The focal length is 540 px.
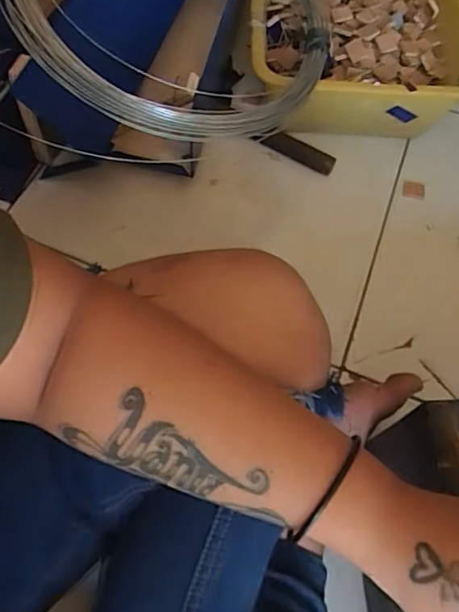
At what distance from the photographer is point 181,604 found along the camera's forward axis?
1.193 ft

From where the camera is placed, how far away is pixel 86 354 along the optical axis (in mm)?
277

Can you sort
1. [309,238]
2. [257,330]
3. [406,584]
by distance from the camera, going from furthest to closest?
[309,238] > [257,330] > [406,584]

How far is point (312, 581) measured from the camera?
0.44m

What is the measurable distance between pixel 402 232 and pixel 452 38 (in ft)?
0.88

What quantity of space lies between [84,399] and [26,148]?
1.430ft

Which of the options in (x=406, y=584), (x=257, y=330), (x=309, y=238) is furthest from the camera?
(x=309, y=238)

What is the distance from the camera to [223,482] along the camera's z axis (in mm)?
284

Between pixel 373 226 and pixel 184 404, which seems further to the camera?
pixel 373 226

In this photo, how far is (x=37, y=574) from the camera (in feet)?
1.19

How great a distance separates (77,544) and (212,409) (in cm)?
16.2

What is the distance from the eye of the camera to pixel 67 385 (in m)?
0.28

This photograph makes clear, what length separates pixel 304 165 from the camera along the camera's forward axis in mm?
642

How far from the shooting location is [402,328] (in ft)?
1.90

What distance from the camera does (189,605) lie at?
1.191 feet

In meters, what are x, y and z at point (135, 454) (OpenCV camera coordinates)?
(-0.046, 0.069, 0.286)

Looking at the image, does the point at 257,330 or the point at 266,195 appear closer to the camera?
the point at 257,330

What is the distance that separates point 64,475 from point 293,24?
60.0 centimetres

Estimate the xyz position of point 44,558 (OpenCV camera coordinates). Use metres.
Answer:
(-0.111, 0.145, 0.361)

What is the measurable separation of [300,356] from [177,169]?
33.1 cm

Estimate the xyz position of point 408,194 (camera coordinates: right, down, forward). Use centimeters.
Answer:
(22.1, -14.0, 64.4)

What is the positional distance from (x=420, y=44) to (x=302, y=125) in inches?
7.15

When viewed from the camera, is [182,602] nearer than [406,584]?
No
